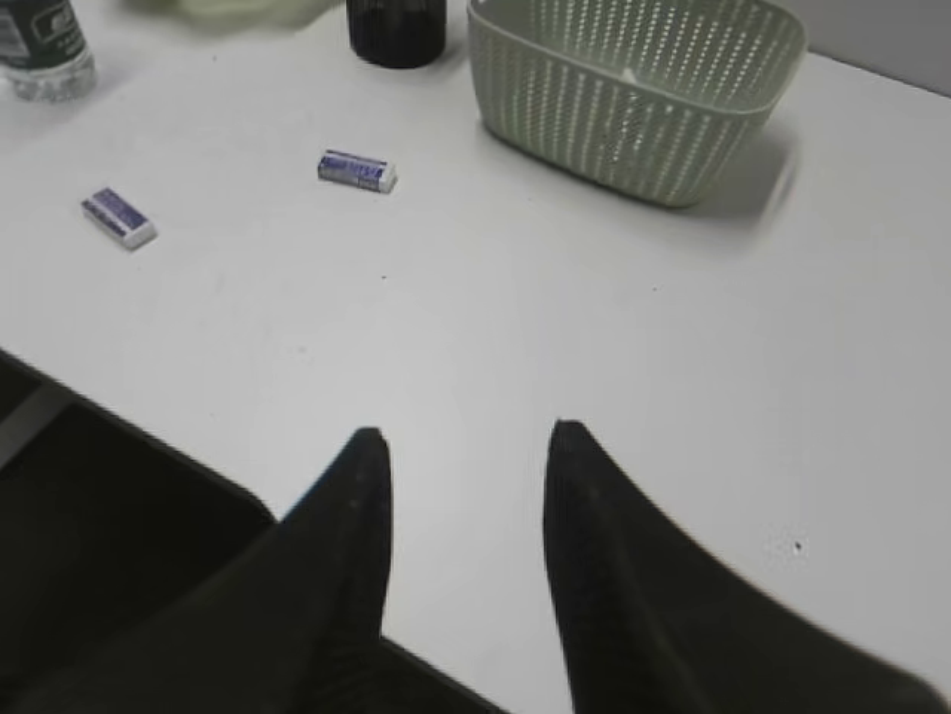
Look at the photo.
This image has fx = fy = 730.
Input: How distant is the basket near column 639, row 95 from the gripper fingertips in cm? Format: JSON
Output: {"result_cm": 35.6}
